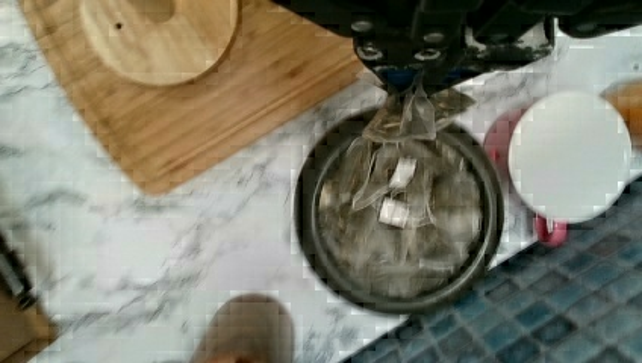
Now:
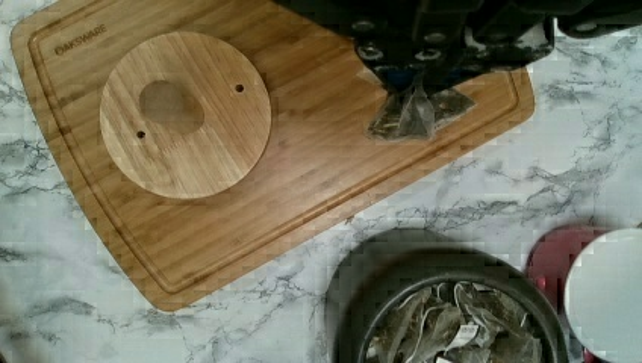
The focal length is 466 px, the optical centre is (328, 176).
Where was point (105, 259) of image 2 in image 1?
[93, 151]
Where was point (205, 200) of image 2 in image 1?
[181, 91]
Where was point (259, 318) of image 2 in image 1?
[238, 203]
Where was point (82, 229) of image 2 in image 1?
[71, 124]
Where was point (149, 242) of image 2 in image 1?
[132, 132]
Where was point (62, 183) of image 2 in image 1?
[52, 83]
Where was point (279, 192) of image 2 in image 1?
[250, 84]
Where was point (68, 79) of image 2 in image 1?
out of view
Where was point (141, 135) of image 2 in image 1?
[119, 26]
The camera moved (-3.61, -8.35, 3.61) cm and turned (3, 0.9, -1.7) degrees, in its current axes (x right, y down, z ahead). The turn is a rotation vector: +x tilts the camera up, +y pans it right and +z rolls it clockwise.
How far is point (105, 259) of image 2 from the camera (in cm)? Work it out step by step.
Match in image 1: (93, 151)
Lens distortion: small
Corrected for the turn = (93, 151) rotated by (-3, -0.9, 1.7) degrees = (85, 168)
Disparity in y = 168 - 259 = -91 px
Pixels from centre = 168 - 176 = -8 px
Depth = (focal length × move down - pixels from centre × move ahead) / disparity = (466 × (-8.35) - (-8) × 3.61) / (-91) = (-3891.1 - (-28.88)) / (-91) = -3862.22 / (-91) = 42.4 cm
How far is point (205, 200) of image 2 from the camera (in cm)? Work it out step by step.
Match in image 1: (181, 91)
Lens distortion: small
Corrected for the turn = (181, 91) rotated by (-3, -0.9, 1.7) degrees = (176, 111)
Disparity in y = 111 - 200 = -89 px
Pixels from centre = 111 - 176 = -65 px
Depth = (focal length × move down - pixels from centre × move ahead) / disparity = (466 × (-8.35) - (-65) × 3.61) / (-89) = (-3891.1 - (-234.65)) / (-89) = -3656.45 / (-89) = 41.1 cm
